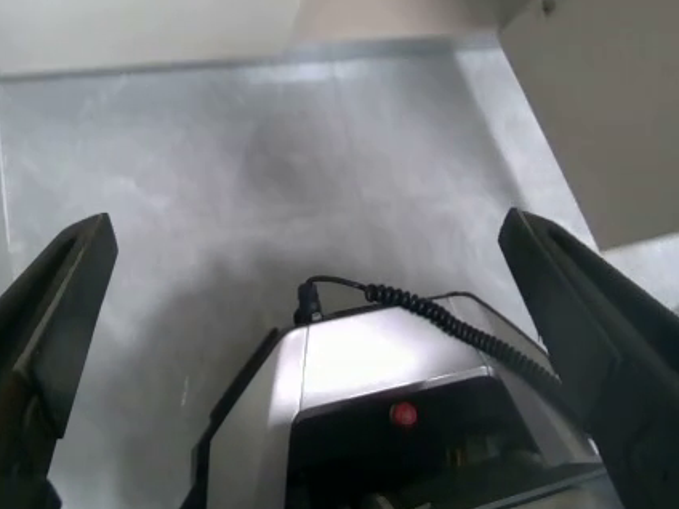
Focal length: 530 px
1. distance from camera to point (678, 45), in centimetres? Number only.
63.1
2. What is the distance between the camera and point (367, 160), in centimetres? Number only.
87.6
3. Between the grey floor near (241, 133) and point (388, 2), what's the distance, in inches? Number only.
11.6
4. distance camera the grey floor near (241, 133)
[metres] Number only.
0.807
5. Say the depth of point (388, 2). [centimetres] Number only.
78.0
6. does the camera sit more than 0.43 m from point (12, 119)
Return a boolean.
true
